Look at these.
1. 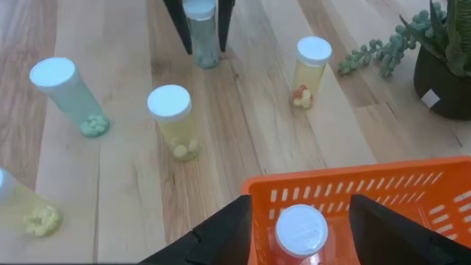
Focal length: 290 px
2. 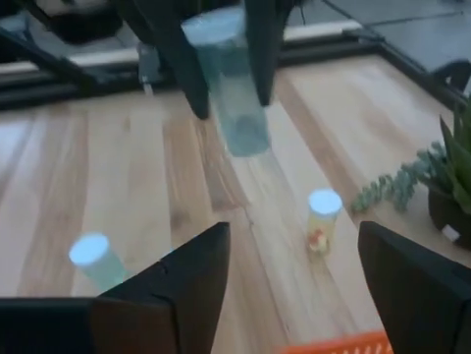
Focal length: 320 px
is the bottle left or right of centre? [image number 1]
left

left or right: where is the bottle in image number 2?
right

